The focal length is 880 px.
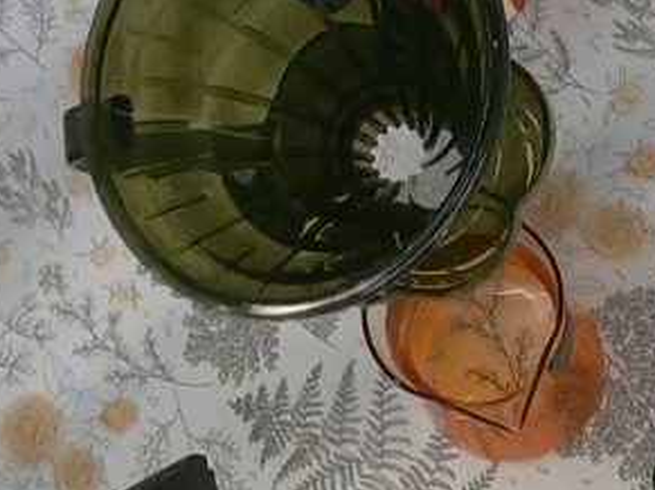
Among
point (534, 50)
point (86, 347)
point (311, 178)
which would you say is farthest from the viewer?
point (86, 347)

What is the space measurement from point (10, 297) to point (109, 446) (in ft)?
0.368

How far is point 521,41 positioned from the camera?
0.473 meters

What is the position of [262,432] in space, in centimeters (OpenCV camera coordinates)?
(-3.3, 9.7, 45.2)

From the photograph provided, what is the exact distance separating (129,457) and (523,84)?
1.039 ft

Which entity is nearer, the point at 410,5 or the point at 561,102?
the point at 410,5

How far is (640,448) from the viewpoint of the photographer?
1.269 ft

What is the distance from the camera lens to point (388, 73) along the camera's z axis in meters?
0.257

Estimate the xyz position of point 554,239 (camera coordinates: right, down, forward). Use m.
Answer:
(0.113, -0.003, 0.433)

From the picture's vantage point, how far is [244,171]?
256mm

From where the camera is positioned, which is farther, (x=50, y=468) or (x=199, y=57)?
(x=50, y=468)

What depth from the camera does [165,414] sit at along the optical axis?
474 millimetres

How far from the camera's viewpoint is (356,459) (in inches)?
16.95

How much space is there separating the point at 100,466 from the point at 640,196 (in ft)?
1.030

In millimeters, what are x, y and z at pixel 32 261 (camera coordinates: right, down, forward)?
(-168, 11, 534)

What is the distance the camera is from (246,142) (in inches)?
10.17

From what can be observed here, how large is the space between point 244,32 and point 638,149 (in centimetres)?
25.5

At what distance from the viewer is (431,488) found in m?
0.413

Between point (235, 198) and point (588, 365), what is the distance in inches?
8.91

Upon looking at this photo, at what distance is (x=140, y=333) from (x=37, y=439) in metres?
0.082

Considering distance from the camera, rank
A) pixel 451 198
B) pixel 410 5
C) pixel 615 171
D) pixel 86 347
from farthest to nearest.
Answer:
pixel 86 347 > pixel 615 171 > pixel 410 5 > pixel 451 198

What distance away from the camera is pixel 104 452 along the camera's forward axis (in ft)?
1.573
